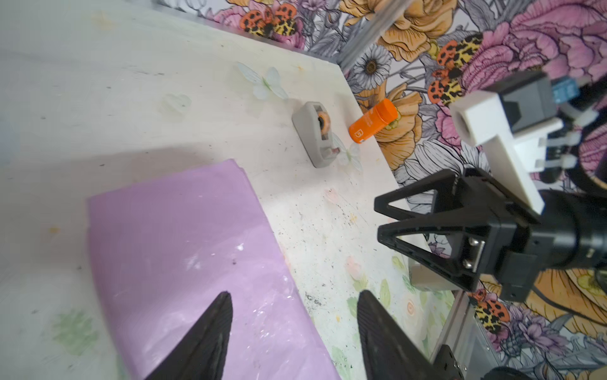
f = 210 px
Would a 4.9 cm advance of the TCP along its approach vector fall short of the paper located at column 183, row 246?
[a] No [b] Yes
b
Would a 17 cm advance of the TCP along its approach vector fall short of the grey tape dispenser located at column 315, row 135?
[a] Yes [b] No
a
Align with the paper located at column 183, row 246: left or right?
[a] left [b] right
a
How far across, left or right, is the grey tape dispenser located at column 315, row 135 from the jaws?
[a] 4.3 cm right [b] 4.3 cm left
a
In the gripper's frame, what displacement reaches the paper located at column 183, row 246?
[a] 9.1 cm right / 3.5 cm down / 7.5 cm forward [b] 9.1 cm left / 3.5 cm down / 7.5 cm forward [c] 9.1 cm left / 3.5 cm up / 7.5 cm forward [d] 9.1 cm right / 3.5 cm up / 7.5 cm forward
b
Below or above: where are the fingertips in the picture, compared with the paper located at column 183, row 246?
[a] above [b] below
b
